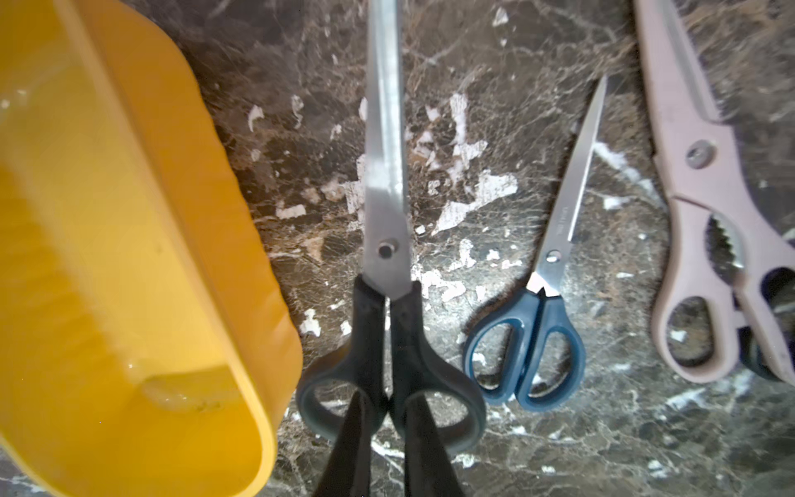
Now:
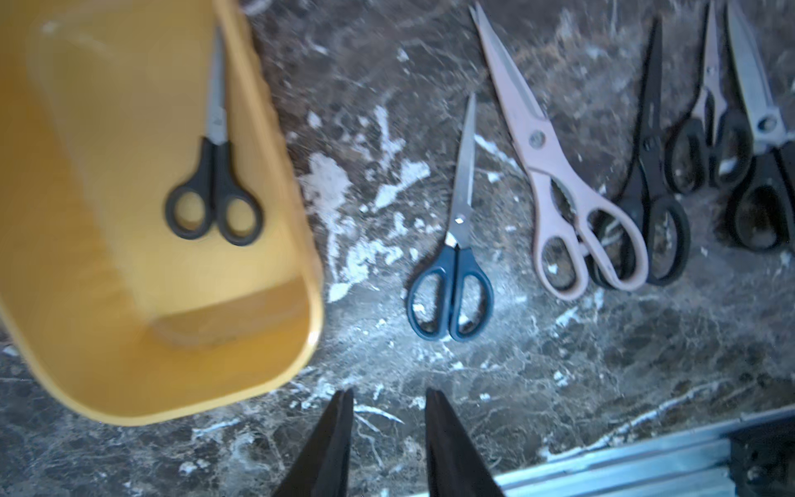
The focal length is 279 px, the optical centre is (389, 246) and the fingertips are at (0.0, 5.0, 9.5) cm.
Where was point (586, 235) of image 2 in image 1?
[752, 301]
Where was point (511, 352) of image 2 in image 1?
[594, 427]
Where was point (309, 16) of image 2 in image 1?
out of view
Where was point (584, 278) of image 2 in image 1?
[730, 358]
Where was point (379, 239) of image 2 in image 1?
[436, 270]
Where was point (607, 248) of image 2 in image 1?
[780, 317]
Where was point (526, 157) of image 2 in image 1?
[676, 180]
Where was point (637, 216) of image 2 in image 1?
out of view
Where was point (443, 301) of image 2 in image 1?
[513, 357]
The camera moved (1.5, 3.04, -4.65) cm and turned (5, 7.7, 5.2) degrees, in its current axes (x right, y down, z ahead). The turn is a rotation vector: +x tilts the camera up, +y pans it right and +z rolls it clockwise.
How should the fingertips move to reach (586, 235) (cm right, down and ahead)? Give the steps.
Same point in image 1: (752, 301)
Lens distortion: small
Corrected for the turn = (752, 301) rotated by (-5, -7.7, -5.2) degrees = (674, 289)
Disparity in x = 674 − 586 = 88 px
Pixels from centre = 674 − 389 = 285 px
Depth = (focal length × move right − pixels from centre × move ahead) ÷ disparity = (279 × 1.5 − 285 × (-4.65)) ÷ 88 = (418.5 − (-1325.25)) ÷ 88 = 1743.75 ÷ 88 = 19.8 cm
Right of the camera = (x − centre x) × depth ÷ focal length = (586 − 389) × 19.8 ÷ 279 = 14.0 cm
Down from the camera = (y − centre y) × depth ÷ focal length = (235 − 246) × 19.8 ÷ 279 = -0.8 cm
From the fingertips = (right, down, depth) − fingertips = (14.0, -0.8, 19.8) − (0.0, 5.0, 9.5) = (14.0, -5.8, 10.3) cm
Is that point where the fingertips would close? no
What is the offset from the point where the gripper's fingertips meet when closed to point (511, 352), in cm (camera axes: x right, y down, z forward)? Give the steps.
Same point in image 1: (594, 427)
Lens distortion: small
Corrected for the turn = (594, 427) rotated by (-5, -7.7, -5.2) degrees = (566, 428)
Disparity in y = 428 − 352 = 76 px
Pixels from centre = 428 − 246 = 182 px
Depth = (focal length × move down − pixels from centre × move ahead) ÷ disparity = (279 × 3.04 − 182 × (-4.65)) ÷ 76 = (848.16 − (-846.3)) ÷ 76 = 1694.46 ÷ 76 = 22.3 cm
Right of the camera ≈ 9.8 cm
Down from the camera ≈ 7.9 cm
From the fingertips = (right, down, depth) − fingertips = (9.8, 7.9, 22.3) − (0.0, 5.0, 9.5) = (9.8, 2.9, 12.8) cm
Is that point where the fingertips would close? no
